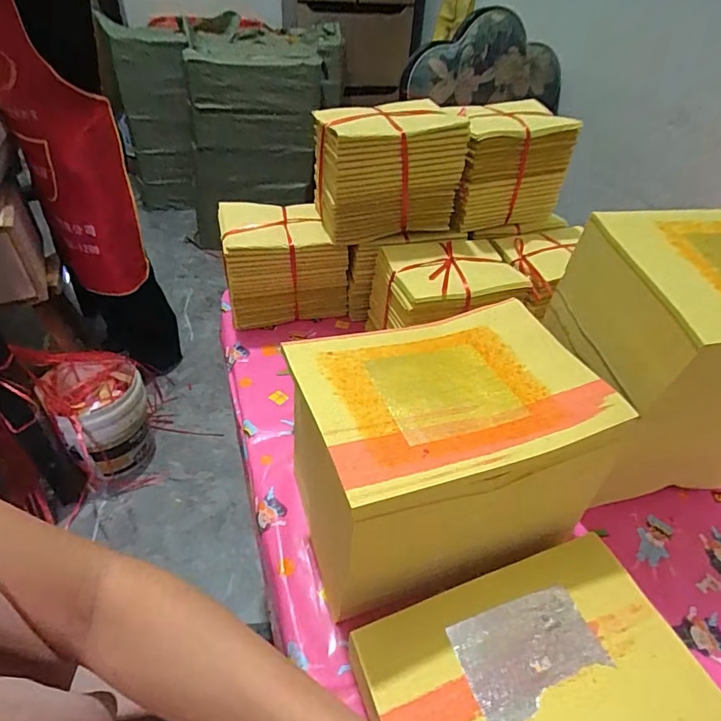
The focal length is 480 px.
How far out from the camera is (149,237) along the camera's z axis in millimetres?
2276

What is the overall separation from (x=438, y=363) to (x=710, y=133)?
118.2 centimetres

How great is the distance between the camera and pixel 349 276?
0.662 meters

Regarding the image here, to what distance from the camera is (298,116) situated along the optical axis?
1.880m

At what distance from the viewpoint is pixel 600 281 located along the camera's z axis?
16.29 inches

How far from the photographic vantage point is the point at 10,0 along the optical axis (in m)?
1.029

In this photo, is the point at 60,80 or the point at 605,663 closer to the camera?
the point at 605,663

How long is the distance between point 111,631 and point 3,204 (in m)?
1.129

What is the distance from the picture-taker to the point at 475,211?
63.6 centimetres

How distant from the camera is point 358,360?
0.388 m

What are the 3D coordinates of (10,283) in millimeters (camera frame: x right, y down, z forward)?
(-789, -173, 1082)

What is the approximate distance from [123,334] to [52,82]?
0.774 metres

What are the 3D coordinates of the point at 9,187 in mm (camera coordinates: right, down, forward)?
(-920, -454, 1256)

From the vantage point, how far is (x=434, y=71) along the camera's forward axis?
1098 millimetres

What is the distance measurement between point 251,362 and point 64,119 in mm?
926

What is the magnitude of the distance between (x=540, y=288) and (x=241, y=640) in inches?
19.11

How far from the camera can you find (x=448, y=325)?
1.444ft

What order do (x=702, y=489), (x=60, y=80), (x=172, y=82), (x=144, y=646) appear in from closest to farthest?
(x=144, y=646) < (x=702, y=489) < (x=60, y=80) < (x=172, y=82)

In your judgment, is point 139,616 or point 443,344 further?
point 443,344

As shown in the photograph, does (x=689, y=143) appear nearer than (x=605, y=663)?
No

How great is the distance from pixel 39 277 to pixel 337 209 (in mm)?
957

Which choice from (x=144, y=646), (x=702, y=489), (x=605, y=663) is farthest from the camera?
(x=702, y=489)

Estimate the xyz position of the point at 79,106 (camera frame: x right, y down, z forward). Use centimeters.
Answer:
(-64.0, -57.8, 109.2)
